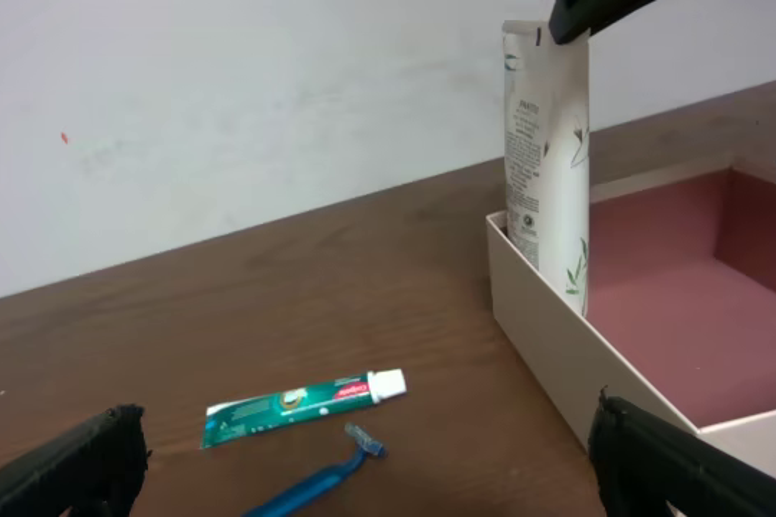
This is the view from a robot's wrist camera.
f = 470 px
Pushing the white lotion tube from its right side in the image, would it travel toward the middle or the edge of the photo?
The middle
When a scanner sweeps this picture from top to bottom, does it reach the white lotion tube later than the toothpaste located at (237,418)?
No
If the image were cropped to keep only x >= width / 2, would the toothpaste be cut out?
Yes
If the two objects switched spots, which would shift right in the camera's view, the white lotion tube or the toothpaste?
The toothpaste
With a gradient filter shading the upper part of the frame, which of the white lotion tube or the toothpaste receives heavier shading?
The white lotion tube
